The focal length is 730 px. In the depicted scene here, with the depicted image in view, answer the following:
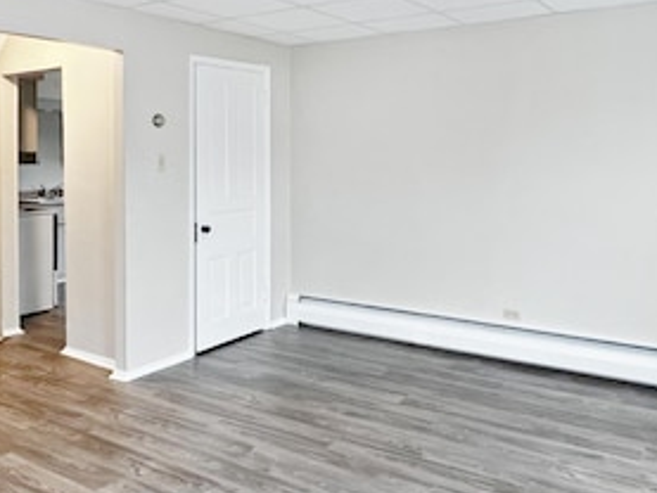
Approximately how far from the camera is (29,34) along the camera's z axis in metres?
4.10

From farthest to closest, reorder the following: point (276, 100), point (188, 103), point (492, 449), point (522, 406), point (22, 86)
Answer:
point (22, 86) > point (276, 100) > point (188, 103) > point (522, 406) > point (492, 449)

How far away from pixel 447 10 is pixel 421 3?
288 millimetres

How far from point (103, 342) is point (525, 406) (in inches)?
116

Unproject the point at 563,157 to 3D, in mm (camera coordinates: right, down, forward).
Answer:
(1593, -588, 5107)

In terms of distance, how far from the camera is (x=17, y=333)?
5935 mm

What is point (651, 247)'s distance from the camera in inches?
189

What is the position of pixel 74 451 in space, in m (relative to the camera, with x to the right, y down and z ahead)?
(-1.29, 1.05, 3.55)

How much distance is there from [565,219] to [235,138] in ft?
8.43

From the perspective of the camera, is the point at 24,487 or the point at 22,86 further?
the point at 22,86

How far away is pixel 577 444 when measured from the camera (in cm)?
381

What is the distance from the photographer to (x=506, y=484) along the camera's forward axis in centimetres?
328

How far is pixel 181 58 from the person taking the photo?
205 inches

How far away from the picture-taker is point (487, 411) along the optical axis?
4298 millimetres

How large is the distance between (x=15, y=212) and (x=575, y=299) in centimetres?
431

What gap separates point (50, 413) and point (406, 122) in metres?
3.40

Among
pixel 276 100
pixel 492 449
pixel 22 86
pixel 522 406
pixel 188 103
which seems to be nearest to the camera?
pixel 492 449

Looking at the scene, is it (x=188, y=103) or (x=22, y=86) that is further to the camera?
(x=22, y=86)

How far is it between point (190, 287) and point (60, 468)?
86.4 inches

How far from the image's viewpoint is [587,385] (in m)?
4.86

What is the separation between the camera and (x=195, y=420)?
4.04 meters

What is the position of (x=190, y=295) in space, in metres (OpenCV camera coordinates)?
(-1.04, 0.38, 5.40)
